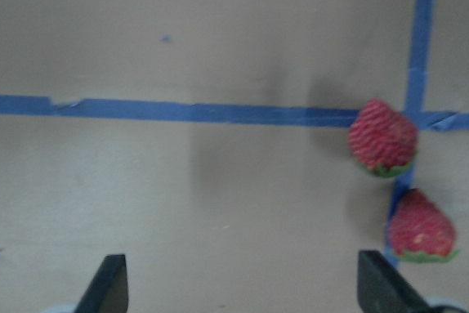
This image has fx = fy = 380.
Moving straight along its axis, the tool tip reaches the level of the strawberry at pixel 383,136 after 2 centimetres.
Getting the TCP in line with the strawberry at pixel 383,136 takes 7 centimetres right and 5 centimetres up.
